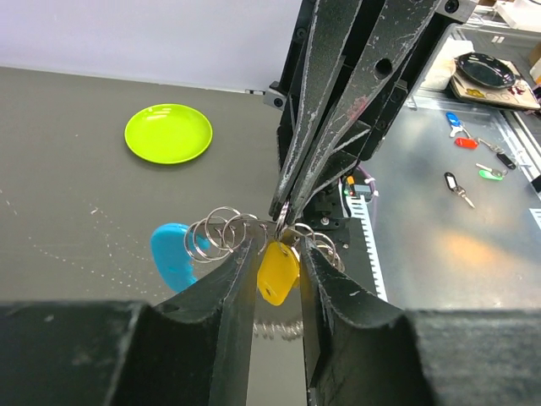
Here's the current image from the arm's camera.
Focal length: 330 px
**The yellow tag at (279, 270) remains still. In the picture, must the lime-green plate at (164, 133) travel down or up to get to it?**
down

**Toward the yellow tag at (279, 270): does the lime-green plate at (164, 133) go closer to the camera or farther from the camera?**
closer

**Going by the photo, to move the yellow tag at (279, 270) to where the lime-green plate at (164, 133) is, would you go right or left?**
left

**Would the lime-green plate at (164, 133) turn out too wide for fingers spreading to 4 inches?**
yes

